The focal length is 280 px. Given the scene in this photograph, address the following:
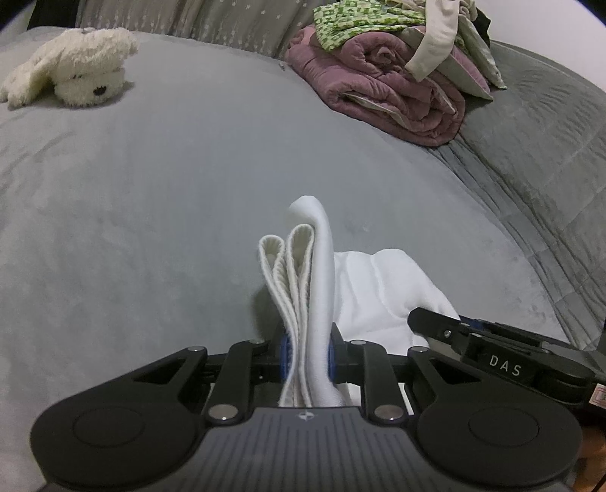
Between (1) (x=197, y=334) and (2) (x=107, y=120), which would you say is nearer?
(1) (x=197, y=334)

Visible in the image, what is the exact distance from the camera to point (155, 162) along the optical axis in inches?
10.05

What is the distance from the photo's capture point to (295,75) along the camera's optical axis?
0.900 meters

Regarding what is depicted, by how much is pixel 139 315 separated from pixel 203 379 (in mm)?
98

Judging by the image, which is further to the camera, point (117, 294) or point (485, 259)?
point (485, 259)

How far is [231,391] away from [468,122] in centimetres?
110.0

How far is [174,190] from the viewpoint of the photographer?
0.790ft

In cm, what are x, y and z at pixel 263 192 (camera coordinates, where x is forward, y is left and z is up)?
(29.8, 4.5, 7.2)

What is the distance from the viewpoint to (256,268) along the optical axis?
22.3cm

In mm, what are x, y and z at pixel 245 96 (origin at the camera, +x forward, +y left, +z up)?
(506, 124, 340)

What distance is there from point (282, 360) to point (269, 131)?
40.7 cm

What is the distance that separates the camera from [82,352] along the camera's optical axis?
11.8 cm

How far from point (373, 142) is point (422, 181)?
0.155 meters

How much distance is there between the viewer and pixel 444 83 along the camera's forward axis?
725mm

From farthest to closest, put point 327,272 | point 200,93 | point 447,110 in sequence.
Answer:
point 447,110 > point 200,93 > point 327,272

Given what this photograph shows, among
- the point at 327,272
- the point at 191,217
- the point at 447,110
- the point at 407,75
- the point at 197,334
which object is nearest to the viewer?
the point at 327,272

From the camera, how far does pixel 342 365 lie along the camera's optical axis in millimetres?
98

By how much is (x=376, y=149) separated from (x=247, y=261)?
0.504m

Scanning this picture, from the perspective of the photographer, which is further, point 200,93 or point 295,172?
point 200,93

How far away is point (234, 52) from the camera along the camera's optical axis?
2.826ft

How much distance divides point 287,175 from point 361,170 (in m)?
0.175

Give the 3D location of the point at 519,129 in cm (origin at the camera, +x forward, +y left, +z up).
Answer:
(65.3, -70.6, 42.9)

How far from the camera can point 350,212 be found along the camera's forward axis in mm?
350
